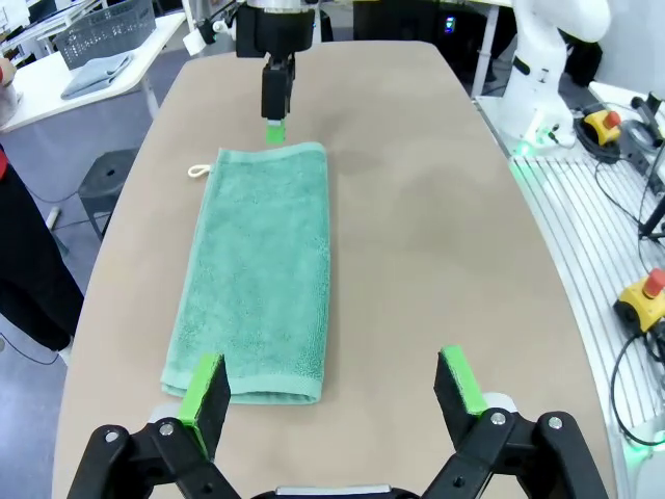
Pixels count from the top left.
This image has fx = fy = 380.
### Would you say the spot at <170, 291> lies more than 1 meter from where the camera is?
No

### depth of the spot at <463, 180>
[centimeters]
Around 50.6 centimeters

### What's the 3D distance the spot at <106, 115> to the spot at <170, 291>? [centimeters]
Around 266.6 centimeters

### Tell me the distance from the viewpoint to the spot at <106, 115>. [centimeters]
Around 233.3 centimeters

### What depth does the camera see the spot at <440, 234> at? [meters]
Around 0.451 meters

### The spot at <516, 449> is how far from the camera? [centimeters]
Around 9.0 centimeters

